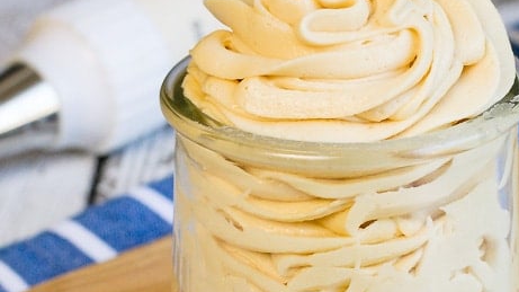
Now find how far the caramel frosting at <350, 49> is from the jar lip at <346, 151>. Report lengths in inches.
1

